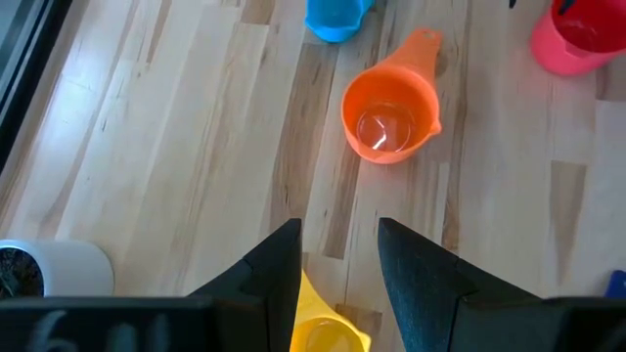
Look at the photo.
If someone said the orange measuring cup at pixel (x=389, y=106) is to the right of the red cup at pixel (x=563, y=44) in this photo, would they be right?
[1] no
[2] yes
[1] no
Suppose a calibration error shifted a marker from the yellow cup at pixel (x=325, y=331) to the red cup at pixel (x=563, y=44). In which direction is the shift, right or left?
[1] right
[2] left
[1] right
If the robot collected items in top-down order as shown in the photo, which of the orange measuring cup at pixel (x=389, y=106) or the red cup at pixel (x=563, y=44) would be collected earlier?
[1] the orange measuring cup
[2] the red cup
[2] the red cup
A caption banner slides in from one edge of the photo. From which edge, top or bottom, must it come to cover the red cup at pixel (x=563, y=44) before the orange measuring cup at pixel (x=389, y=106)?
[1] bottom
[2] top
[2] top
